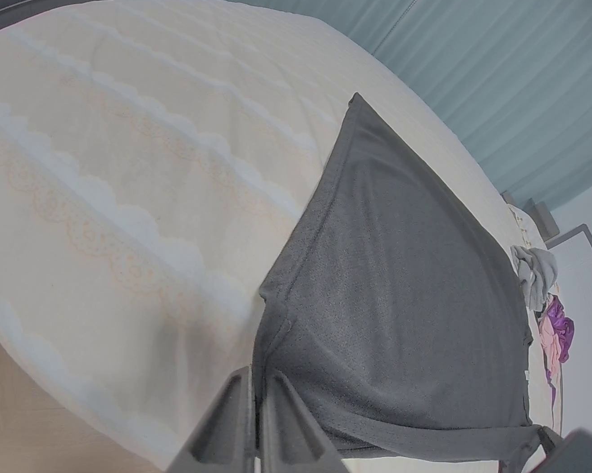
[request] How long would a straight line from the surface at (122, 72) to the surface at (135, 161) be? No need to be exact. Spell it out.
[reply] eleven centimetres
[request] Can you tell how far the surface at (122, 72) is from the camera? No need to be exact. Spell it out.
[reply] fourteen centimetres
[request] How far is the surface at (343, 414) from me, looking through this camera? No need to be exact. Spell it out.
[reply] eleven centimetres
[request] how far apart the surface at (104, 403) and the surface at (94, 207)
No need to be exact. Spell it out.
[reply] nine centimetres
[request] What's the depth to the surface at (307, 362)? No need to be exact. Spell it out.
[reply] eleven centimetres
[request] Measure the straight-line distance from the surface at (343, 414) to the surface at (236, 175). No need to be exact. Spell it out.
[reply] sixteen centimetres
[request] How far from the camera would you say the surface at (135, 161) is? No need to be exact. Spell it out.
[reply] eleven centimetres
